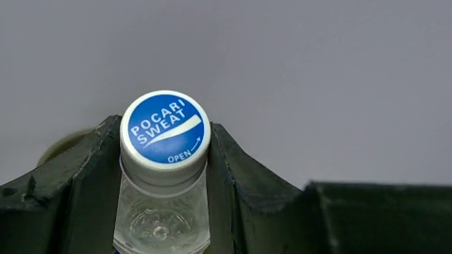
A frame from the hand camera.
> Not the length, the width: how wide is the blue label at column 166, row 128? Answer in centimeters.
Somewhere near 2.6 cm.
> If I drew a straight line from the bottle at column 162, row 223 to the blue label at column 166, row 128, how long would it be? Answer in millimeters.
The distance is about 50 mm.
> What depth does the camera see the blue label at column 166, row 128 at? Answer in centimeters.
I'd say 12.6 cm.
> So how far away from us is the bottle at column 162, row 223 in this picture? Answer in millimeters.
About 153 mm.
